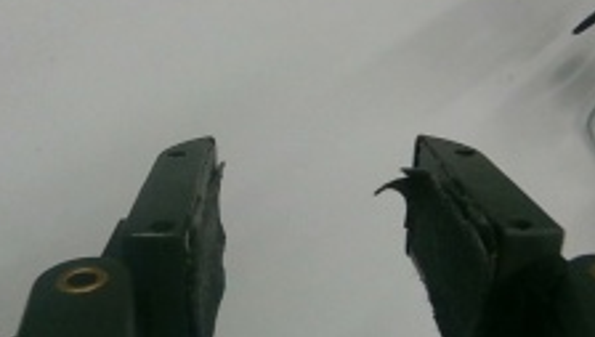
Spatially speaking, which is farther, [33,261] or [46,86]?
[46,86]

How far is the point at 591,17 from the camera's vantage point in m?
0.29

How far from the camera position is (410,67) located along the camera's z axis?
264 millimetres

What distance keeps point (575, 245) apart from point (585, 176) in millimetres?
37

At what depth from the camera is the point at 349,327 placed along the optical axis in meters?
0.20

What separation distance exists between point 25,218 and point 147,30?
3.64 inches

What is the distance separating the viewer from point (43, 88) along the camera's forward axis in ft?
0.69

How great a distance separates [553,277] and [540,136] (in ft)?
0.67

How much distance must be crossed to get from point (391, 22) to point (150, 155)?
13.4 cm

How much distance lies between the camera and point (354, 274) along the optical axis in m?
0.21

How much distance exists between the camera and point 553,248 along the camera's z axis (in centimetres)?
7.7

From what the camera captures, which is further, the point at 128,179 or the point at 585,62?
the point at 585,62

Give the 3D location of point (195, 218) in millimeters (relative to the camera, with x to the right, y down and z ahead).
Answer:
(-15, 8, 85)

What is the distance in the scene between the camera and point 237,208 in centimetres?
20.7

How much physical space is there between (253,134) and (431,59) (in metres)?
0.10

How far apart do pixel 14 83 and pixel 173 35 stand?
0.212 feet

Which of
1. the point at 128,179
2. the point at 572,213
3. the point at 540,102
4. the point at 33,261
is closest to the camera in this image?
the point at 33,261

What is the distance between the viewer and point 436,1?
291mm

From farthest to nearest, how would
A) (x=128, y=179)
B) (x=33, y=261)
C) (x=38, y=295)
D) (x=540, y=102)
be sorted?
(x=540, y=102), (x=128, y=179), (x=33, y=261), (x=38, y=295)

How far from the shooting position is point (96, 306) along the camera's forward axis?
6.8 cm

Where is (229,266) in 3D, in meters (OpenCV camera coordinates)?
(-0.023, 0.034, 0.195)

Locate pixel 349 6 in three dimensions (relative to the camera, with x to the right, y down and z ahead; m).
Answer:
(0.024, -0.075, 0.273)
